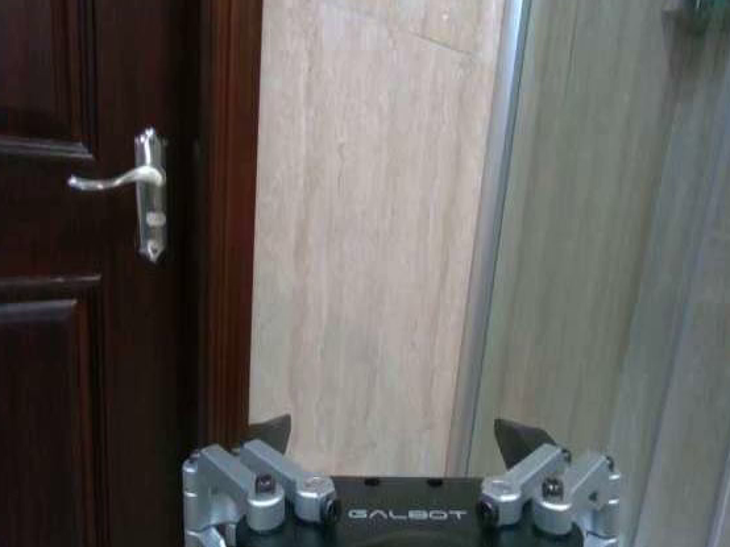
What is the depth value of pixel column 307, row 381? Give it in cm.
71.5 cm
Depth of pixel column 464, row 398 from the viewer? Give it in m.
0.893 m
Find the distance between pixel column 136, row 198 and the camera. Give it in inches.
24.1 in
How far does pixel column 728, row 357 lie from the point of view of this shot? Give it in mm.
572 mm
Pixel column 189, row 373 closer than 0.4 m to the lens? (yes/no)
no
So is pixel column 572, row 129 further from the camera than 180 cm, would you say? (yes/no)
no
